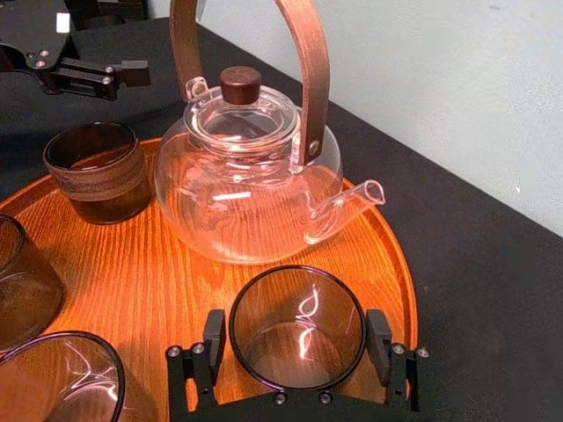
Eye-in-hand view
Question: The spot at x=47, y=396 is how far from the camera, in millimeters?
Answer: 181 millimeters.

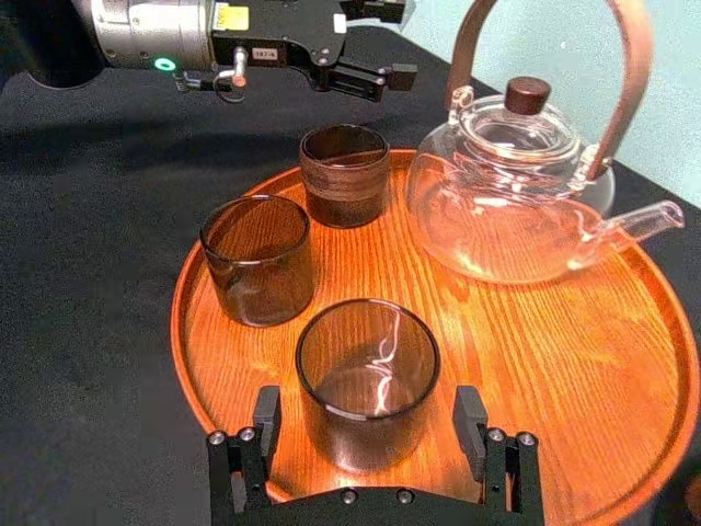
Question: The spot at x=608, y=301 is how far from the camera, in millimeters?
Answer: 297 millimeters.

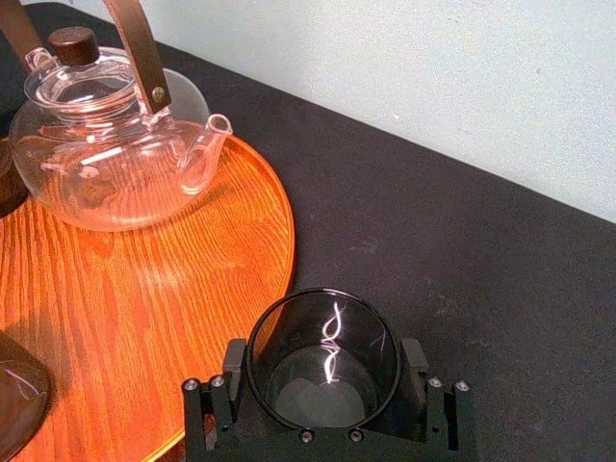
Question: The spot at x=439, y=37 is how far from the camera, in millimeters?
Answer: 293 millimeters.

